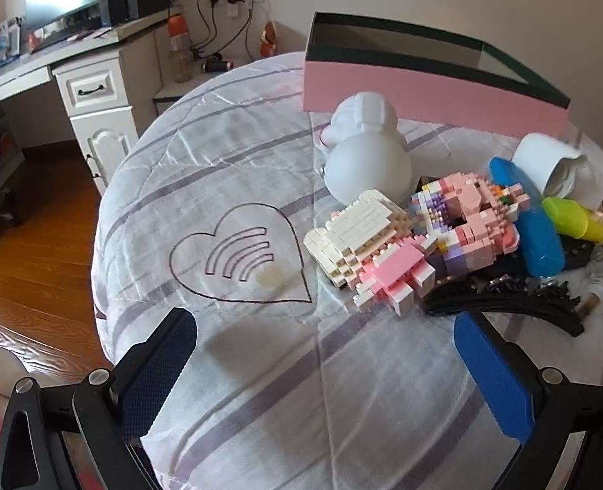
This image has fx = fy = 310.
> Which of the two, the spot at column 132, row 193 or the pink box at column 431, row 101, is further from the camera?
the pink box at column 431, row 101
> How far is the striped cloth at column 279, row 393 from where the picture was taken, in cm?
around 10.3 centimeters
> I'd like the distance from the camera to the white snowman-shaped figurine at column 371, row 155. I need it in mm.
around 145 millimeters
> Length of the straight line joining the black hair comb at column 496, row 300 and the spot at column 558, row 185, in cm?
around 13.2 centimeters
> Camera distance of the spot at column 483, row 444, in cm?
around 8.3 centimeters
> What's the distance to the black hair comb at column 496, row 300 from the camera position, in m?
around 0.119 meters
